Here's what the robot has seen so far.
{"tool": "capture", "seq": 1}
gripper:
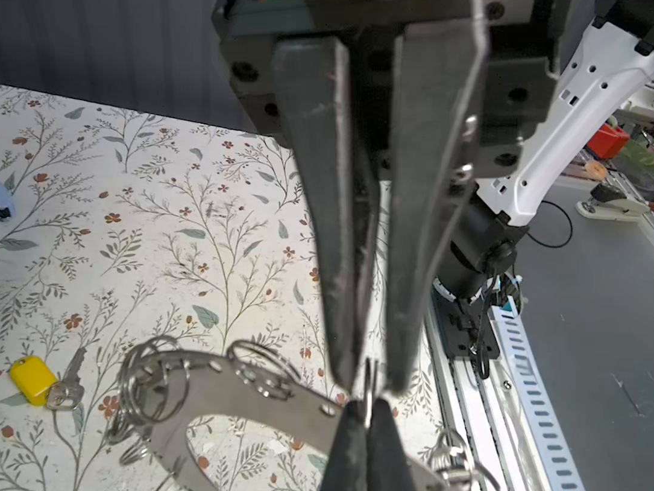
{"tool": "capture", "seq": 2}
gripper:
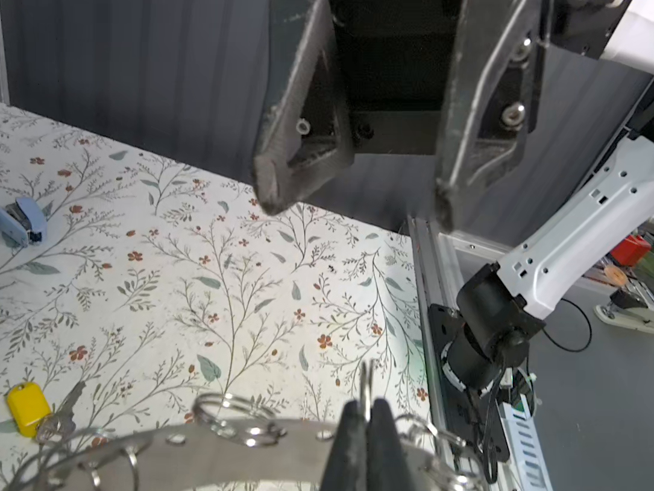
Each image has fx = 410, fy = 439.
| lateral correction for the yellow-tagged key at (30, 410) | left 273mm |
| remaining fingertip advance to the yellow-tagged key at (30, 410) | 166mm |
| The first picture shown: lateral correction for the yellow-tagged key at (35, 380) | left |
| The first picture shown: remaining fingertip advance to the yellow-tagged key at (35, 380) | 183mm |
